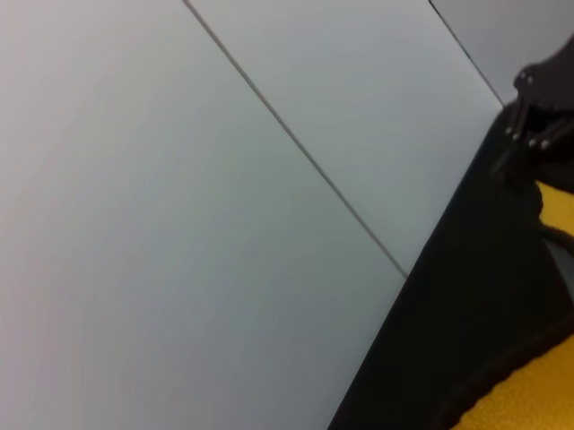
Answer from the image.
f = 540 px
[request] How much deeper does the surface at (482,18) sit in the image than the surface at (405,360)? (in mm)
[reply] Just about 315 millimeters.
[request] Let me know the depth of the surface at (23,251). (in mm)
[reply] 345 millimeters from the camera.
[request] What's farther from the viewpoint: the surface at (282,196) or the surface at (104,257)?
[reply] The surface at (282,196).
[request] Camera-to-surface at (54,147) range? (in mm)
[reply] The surface at (54,147) sits about 376 millimeters away.
